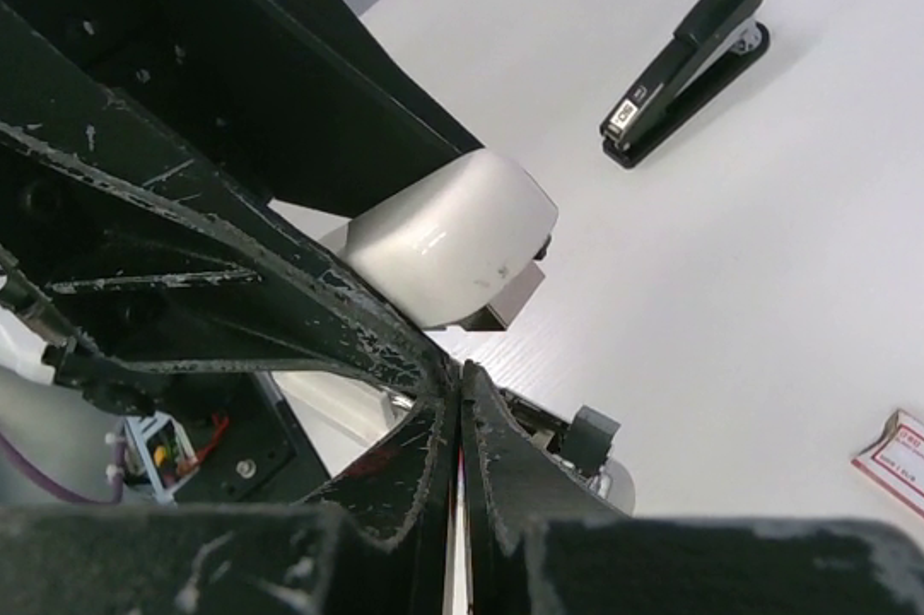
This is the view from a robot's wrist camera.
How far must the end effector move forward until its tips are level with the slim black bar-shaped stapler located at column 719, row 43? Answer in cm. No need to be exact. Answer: 35
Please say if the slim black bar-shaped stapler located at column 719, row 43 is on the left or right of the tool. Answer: right
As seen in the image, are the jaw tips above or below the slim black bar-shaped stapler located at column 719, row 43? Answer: below
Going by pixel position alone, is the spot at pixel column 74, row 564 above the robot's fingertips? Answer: no
